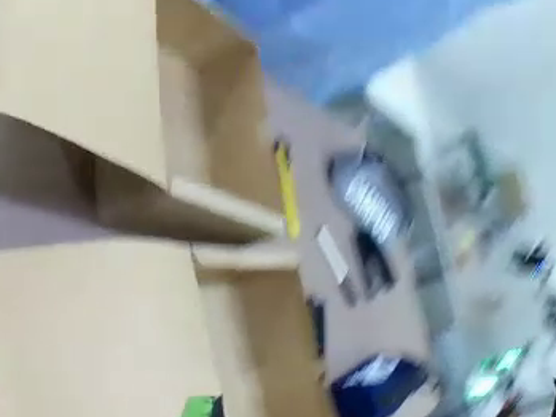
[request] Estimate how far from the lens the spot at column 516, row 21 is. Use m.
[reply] 3.135
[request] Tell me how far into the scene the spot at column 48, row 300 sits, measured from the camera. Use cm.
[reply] 32.4
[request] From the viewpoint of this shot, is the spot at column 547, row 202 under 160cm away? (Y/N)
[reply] N
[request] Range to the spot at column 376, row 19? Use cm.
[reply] 84.4
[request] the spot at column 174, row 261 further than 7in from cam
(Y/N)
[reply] Y
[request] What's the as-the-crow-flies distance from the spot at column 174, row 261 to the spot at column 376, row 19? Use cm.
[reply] 57.4
